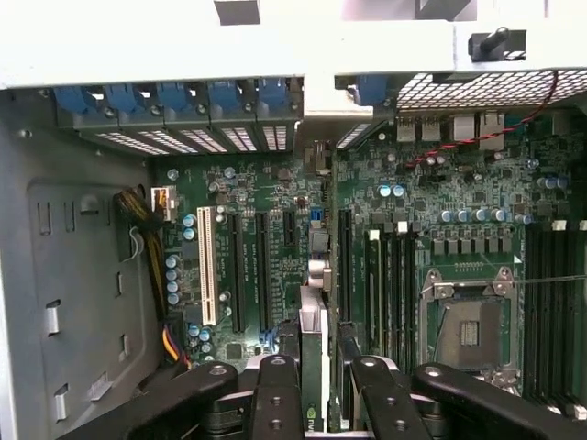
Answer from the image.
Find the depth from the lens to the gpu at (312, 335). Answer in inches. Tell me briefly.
The gpu at (312, 335) sits 5.3 in from the camera.
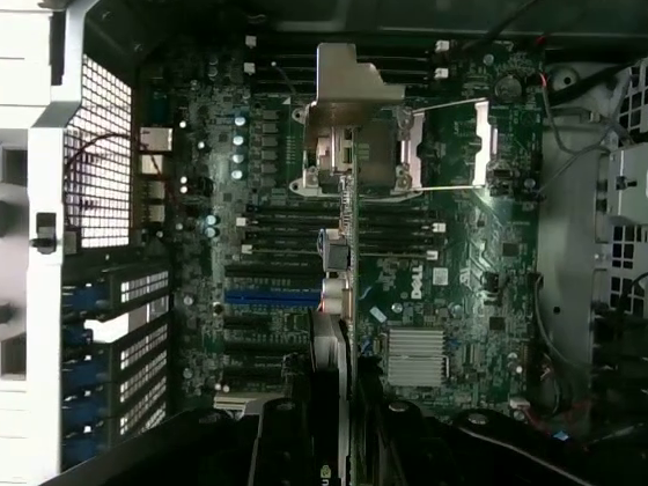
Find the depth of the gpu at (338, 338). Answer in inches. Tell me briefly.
The gpu at (338, 338) sits 5.7 in from the camera.
